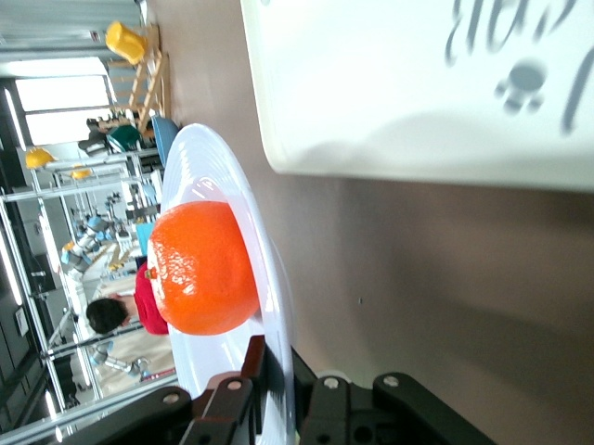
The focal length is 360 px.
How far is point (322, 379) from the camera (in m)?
0.117
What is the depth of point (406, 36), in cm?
19.0
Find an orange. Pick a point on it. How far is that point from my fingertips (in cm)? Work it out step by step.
Where the fingertips would meet: pixel (275, 354), depth ≈ 16.4 cm
Orange: pixel (205, 291), depth ≈ 17.1 cm
Ahead = object depth - fingertip depth = 17.1 - 16.4 = 0.7 cm
Right of the fingertips ≈ -3.4 cm
Down from the fingertips ≈ -2.7 cm
Total distance = √(ahead² + right² + down²) = √(0.7² + (-3.4)² + (-2.7)²) = 4.4 cm
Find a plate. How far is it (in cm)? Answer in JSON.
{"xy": [202, 171], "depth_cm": 21.3}
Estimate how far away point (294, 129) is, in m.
0.331
